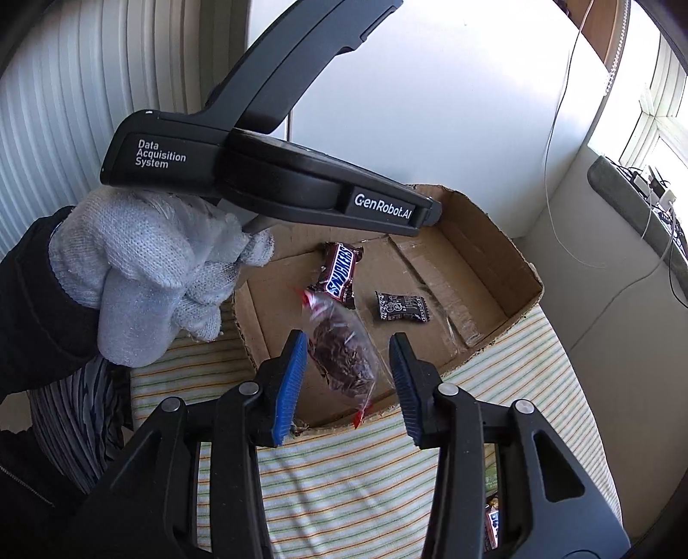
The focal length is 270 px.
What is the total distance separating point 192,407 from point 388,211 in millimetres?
96

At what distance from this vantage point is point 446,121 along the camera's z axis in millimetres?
261

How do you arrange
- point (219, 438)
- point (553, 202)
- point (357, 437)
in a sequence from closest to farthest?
point (219, 438) < point (357, 437) < point (553, 202)

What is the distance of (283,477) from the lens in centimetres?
13.4

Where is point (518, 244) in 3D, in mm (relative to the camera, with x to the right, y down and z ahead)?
(472, -73, 606)

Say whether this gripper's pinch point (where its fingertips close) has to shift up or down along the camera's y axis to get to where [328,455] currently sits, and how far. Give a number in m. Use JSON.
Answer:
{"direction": "down", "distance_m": 0.090}

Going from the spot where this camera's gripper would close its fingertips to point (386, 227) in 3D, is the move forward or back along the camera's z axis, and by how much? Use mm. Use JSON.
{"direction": "back", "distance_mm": 36}

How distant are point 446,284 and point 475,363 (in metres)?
0.087

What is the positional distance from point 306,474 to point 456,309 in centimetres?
19.5

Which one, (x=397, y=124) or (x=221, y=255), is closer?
(x=221, y=255)

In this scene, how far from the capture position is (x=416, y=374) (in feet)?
0.286

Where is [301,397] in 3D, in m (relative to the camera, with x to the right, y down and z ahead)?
(-0.031, 0.090, 0.171)

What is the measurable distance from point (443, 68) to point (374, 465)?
362mm

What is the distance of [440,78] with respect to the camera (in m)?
0.212

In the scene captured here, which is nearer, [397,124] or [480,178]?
[397,124]

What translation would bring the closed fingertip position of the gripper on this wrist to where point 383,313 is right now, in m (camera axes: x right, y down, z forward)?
(0.031, -0.002, 0.090)

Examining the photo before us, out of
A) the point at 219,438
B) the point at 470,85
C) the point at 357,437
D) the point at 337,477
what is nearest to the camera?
the point at 219,438

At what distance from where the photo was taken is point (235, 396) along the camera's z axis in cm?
7.3

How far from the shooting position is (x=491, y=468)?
0.146m

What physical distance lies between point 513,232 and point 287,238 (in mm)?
561

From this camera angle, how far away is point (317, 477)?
13.8cm

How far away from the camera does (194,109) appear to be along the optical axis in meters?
0.250

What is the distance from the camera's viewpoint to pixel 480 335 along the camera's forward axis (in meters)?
0.225

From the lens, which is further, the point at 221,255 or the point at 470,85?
the point at 470,85

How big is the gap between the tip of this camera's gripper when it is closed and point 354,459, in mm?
96

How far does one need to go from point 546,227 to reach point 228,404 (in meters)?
0.706

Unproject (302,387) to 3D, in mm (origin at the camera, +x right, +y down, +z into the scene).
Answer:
(-30, 83, 177)
